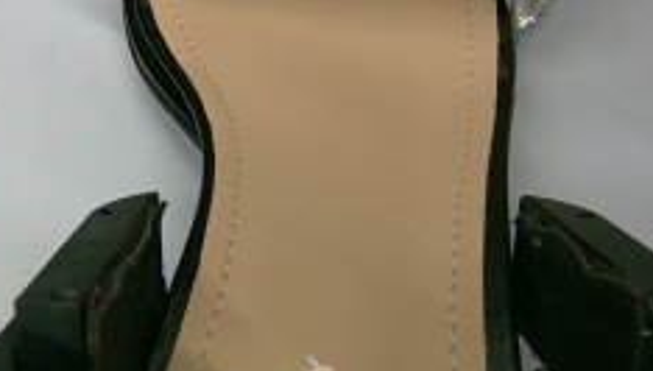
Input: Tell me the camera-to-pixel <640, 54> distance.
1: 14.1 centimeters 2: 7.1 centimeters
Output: 1
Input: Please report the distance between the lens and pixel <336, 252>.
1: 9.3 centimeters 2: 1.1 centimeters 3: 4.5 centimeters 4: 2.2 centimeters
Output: 1
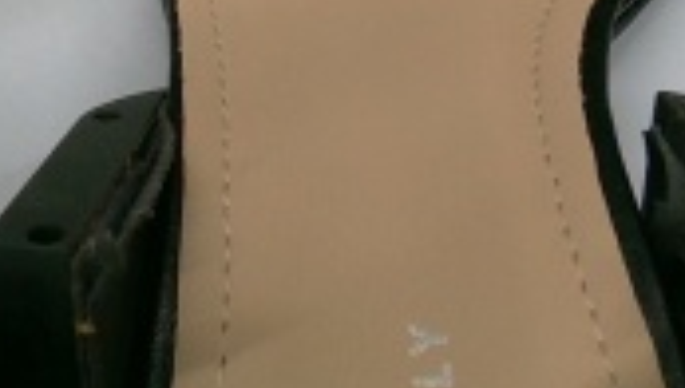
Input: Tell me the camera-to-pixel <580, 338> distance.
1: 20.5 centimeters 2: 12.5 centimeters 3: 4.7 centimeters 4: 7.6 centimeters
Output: 4
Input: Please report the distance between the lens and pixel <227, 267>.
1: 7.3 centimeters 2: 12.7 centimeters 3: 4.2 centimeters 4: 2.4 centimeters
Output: 1
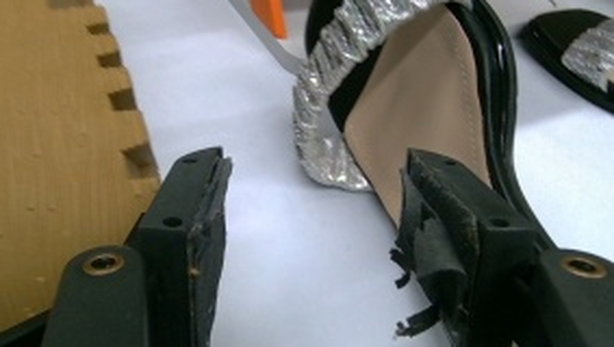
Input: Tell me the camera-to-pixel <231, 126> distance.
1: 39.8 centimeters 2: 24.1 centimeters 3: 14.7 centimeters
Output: 2
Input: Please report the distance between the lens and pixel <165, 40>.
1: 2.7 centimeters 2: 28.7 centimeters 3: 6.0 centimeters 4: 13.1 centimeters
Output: 2
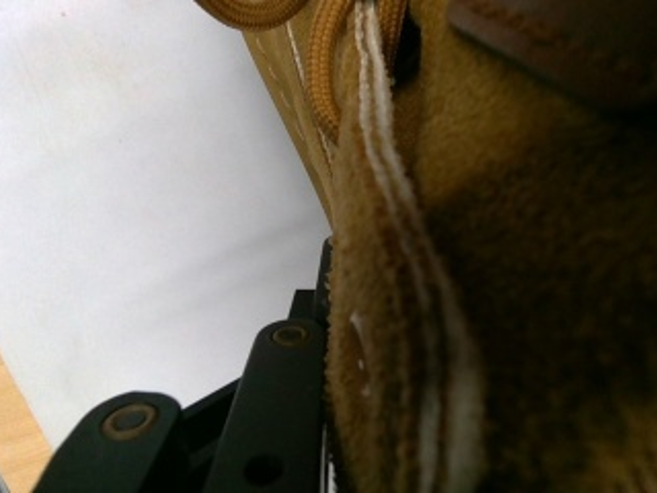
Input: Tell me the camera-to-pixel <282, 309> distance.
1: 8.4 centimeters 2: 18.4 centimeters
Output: 2
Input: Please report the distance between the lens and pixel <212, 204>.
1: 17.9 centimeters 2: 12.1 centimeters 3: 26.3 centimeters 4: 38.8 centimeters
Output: 1
